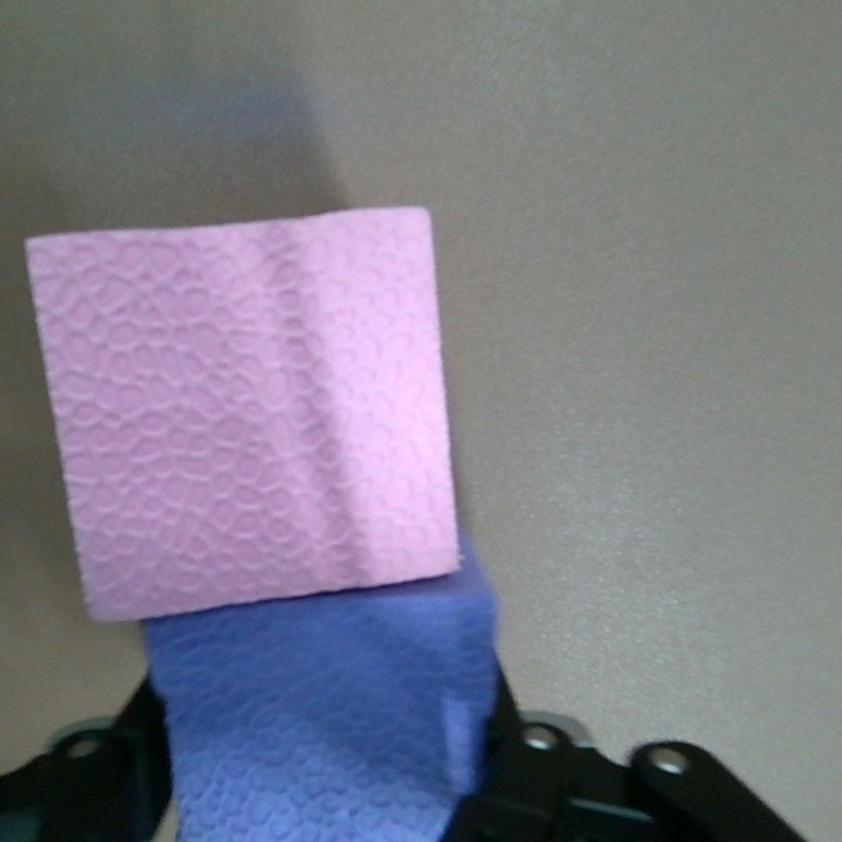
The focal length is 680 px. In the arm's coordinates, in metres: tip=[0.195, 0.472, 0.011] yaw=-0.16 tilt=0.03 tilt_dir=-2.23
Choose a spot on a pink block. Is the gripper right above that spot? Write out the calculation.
Pink block: pixel (248, 413)
Where the gripper would land: (329, 670)
Error right in the picture ≈ -0.007 m
Error up in the picture ≈ 0.069 m
Picture right, in the arm's axes = (cos(yaw), sin(yaw)) = (cos(-0.16), sin(-0.16)) = (0.987, -0.159)
Picture up, in the arm's axes = (-sin(yaw), cos(yaw)) = (0.159, 0.987)
Move = error right × picture right + error up × picture up = -0.007 × (0.987, -0.159) + 0.069 × (0.159, 0.987) = (0.004, 0.069) m
New position = tip + move = (0.195, 0.472) + (0.004, 0.069) = (0.199, 0.541) m
Distance to move = √(0.004² + 0.069²) = 0.069 m
Lined up (within 0.02 m)? 0.069 ≥ 0.02, so no
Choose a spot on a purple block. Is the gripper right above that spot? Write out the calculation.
Purple block: pixel (320, 702)
Where the gripper would land: (329, 670)
Error right in the picture ≈ 0.002 m
Error up in the picture ≈ 0.020 m, ignoring height (the point only appears below the landing spot because of the viewpoint)
Picture right, in the arm's axes = (cos(yaw), sin(yaw)) = (cos(-0.16), sin(-0.16)) = (0.987, -0.159)
Picture up, in the arm's axes = (-sin(yaw), cos(yaw)) = (0.159, 0.987)
Move = error right × picture right + error up × picture up = 0.002 × (0.987, -0.159) + 0.020 × (0.159, 0.987) = (0.005, 0.019) m
New position = tip + move = (0.195, 0.472) + (0.005, 0.019) = (0.200, 0.491) m
Distance to move = √(0.005² + 0.019²) = 0.01965 m
Lined up (within 0.02 m)? 0.01965 < 0.02, so yes
